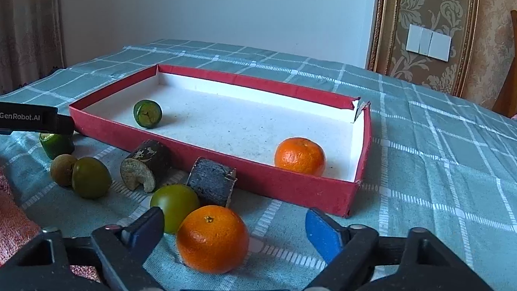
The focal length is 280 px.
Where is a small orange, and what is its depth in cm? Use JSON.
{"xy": [211, 235], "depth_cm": 15.3}
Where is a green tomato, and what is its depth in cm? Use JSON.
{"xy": [91, 179], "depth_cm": 20.7}
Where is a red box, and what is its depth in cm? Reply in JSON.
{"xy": [331, 195], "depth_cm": 20.6}
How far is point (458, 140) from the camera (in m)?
0.345
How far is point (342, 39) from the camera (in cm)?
83.9
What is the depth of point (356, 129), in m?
0.327
